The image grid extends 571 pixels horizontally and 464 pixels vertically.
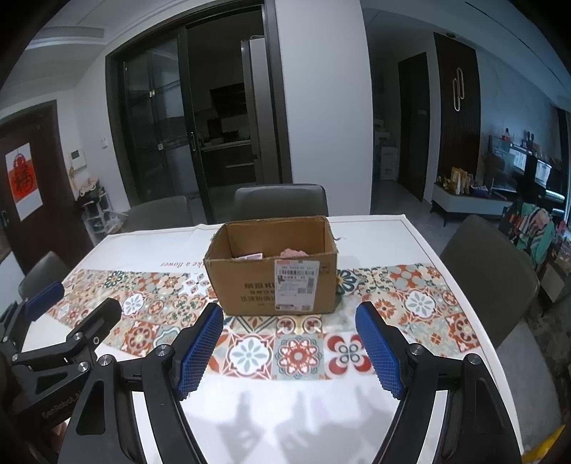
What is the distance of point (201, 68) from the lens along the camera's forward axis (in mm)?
2563

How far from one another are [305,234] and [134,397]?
1.691ft

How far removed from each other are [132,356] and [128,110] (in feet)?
6.768

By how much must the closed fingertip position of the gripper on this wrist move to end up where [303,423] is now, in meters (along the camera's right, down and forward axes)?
(0.021, 0.233, 0.124)

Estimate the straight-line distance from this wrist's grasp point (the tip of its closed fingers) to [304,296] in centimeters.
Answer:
28.1

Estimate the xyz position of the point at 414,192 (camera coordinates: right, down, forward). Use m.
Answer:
(1.875, -0.799, 2.846)

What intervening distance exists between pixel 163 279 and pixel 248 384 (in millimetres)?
420

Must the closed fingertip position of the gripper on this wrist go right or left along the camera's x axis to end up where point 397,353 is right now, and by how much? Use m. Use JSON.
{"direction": "right", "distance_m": 0.041}

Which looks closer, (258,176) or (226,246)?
(226,246)

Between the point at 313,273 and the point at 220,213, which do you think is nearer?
the point at 313,273

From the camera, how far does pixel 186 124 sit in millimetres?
1407

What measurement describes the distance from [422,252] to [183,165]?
5.963ft

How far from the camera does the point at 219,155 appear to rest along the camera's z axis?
3299 mm

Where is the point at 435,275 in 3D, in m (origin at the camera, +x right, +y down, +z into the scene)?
(0.385, 0.076, 0.483)

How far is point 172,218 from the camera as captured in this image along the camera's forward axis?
0.875 m

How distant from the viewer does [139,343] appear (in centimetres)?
38.1

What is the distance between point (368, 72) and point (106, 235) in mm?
2600

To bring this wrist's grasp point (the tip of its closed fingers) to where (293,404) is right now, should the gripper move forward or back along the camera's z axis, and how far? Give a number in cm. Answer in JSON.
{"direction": "forward", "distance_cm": 15.3}

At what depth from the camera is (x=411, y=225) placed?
0.704m

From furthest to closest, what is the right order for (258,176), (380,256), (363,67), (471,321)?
(258,176), (363,67), (380,256), (471,321)

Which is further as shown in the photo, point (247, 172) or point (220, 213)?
point (247, 172)

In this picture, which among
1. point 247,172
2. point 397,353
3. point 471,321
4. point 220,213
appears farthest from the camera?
point 247,172

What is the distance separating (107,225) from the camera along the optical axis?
1.599 meters

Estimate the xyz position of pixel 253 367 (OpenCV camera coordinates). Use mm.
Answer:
(-62, 215, 346)

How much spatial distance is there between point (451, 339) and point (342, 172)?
137.5 cm

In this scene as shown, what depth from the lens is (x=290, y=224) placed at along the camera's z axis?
0.483m

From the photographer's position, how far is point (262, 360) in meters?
0.357
